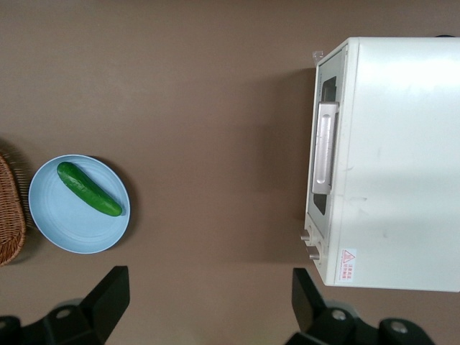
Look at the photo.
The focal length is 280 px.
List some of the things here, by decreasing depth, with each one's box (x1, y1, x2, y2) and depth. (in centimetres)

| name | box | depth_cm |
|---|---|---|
| brown wicker basket | [0, 155, 27, 266] | 63.1 |
| light blue plate | [29, 155, 130, 254] | 62.9 |
| green cucumber | [57, 162, 122, 216] | 57.5 |
| white toaster oven | [301, 37, 460, 292] | 39.2 |

